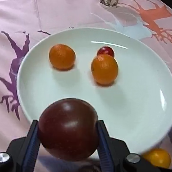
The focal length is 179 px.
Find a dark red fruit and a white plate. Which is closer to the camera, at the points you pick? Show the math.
Dark red fruit: at (68, 129), depth ≈ 10.1 cm
White plate: at (140, 104), depth ≈ 26.5 cm
Comparison: 10.1 < 26.5
Answer: dark red fruit
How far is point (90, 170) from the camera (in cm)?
17.8
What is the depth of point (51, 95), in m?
0.272
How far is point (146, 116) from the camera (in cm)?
25.0
